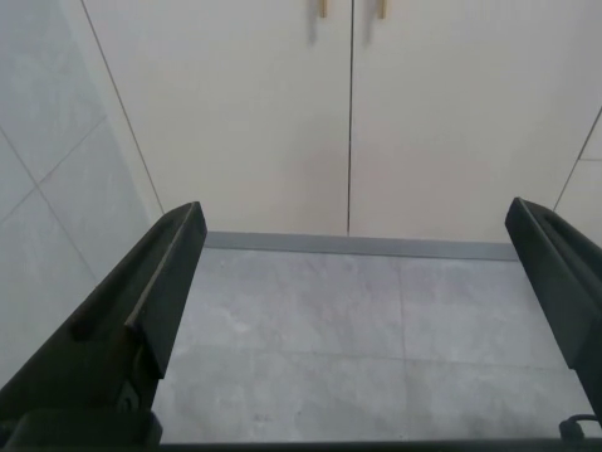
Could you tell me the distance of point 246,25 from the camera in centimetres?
61.4

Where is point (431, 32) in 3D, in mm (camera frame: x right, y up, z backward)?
(192, 283, -588)

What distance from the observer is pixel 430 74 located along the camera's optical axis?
63.3 centimetres

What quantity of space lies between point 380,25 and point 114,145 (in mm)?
513

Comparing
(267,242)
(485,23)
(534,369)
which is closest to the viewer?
(485,23)

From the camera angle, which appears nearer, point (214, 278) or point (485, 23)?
point (485, 23)

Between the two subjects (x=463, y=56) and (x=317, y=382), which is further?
(x=317, y=382)

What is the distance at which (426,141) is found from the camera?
2.363 ft

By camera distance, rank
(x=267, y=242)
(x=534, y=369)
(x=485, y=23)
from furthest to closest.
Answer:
1. (x=267, y=242)
2. (x=534, y=369)
3. (x=485, y=23)

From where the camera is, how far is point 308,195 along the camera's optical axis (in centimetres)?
83.8

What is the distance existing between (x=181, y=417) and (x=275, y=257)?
40.8cm

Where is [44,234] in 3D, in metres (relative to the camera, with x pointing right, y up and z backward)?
(-0.362, -0.013, -0.600)

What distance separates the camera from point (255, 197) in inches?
33.61

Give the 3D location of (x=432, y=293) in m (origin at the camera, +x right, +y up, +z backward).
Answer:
(0.306, -0.157, -0.926)

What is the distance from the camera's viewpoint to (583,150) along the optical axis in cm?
69.5

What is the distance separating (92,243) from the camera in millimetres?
713

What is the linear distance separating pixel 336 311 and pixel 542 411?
17.64 inches

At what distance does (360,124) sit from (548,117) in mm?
317

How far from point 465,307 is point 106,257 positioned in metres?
0.745

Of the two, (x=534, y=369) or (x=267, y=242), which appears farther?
(x=267, y=242)

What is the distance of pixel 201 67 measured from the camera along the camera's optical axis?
668mm

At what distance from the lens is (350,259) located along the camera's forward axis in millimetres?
1005

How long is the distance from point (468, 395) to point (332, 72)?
2.118 feet
